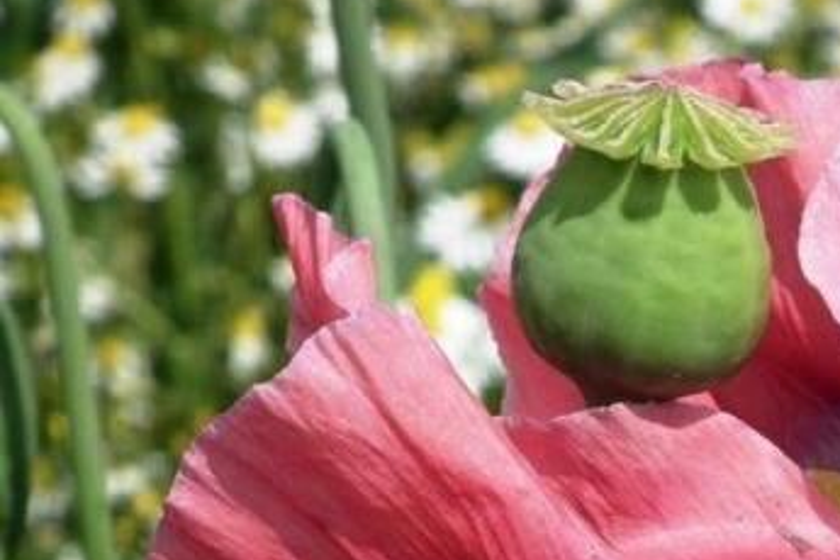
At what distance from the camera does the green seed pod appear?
Approximately 50.9cm

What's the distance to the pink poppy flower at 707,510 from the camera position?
Approximately 51.4cm

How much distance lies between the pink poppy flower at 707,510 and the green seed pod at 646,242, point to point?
Approximately 2.6cm

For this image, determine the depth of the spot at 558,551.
Approximately 50.5cm

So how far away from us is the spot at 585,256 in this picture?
Approximately 51.2cm

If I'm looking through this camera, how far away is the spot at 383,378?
Approximately 50.1cm

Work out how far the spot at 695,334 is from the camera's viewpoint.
Approximately 51.2cm

